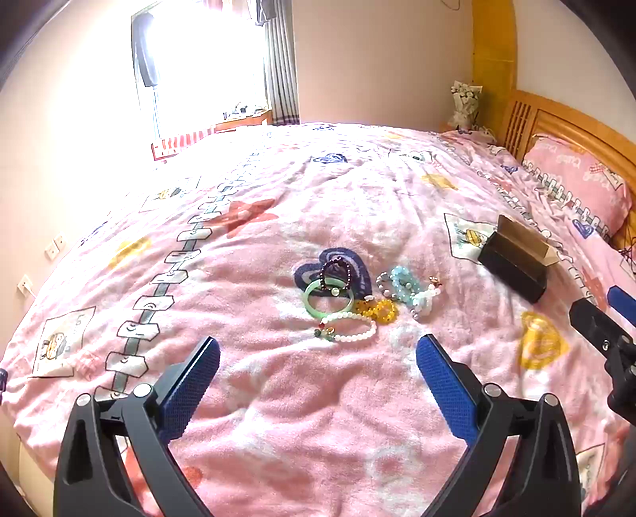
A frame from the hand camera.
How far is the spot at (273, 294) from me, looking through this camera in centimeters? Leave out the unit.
36.8
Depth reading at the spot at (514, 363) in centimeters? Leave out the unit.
25.1
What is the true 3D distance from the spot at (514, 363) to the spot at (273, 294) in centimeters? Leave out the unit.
38.5
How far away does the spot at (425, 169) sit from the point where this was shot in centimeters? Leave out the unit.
73.8
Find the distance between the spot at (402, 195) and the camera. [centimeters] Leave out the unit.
58.0
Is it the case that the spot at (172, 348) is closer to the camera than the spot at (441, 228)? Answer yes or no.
Yes.
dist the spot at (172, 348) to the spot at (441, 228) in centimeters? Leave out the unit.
54.5
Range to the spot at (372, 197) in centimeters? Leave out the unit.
57.1
